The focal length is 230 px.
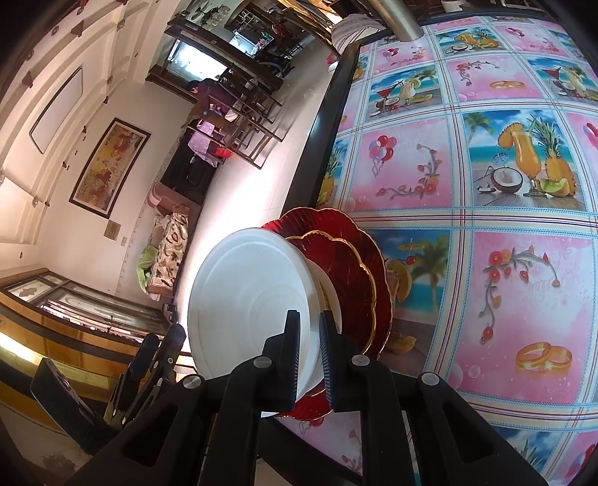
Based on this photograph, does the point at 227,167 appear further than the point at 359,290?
Yes

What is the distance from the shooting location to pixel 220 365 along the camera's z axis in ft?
0.616

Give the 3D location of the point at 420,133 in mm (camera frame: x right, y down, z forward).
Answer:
(134, -143, 215)

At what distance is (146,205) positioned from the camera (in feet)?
11.175

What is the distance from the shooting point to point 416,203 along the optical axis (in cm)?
20.0

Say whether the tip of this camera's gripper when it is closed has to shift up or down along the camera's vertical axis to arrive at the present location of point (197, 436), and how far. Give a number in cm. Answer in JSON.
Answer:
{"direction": "down", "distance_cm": 1.7}

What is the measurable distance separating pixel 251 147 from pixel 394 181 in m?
3.043

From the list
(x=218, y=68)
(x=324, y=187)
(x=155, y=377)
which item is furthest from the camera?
(x=218, y=68)

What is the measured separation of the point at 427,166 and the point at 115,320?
142.18 inches

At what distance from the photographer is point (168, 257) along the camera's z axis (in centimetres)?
304.2

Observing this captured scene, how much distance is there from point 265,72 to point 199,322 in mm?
4367

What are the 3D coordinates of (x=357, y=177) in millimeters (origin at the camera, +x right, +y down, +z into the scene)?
(64, -97, 263)

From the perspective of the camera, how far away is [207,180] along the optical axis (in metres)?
3.572

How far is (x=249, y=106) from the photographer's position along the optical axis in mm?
2408

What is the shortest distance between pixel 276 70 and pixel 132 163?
3.233 metres

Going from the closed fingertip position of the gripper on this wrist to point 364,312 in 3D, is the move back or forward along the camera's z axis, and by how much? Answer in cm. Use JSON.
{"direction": "forward", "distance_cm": 4.8}

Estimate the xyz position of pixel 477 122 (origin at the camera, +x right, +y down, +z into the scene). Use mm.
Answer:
(187, -147, 164)

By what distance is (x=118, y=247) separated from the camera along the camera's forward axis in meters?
3.109

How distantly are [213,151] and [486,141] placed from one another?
3.910 m

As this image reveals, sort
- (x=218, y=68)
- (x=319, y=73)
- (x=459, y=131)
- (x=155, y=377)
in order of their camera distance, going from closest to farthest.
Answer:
(x=155, y=377), (x=459, y=131), (x=319, y=73), (x=218, y=68)

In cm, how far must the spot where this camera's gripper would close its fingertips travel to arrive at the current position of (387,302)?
6.0

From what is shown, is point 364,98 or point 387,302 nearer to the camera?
point 387,302

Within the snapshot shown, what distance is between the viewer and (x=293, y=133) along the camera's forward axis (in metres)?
2.087

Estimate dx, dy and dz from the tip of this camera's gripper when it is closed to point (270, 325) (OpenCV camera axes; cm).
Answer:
(-3.3, 2.8, 8.0)

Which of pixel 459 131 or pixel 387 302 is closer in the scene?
pixel 387 302

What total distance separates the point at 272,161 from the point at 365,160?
2.124 m

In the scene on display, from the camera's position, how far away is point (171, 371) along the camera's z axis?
0.460 feet
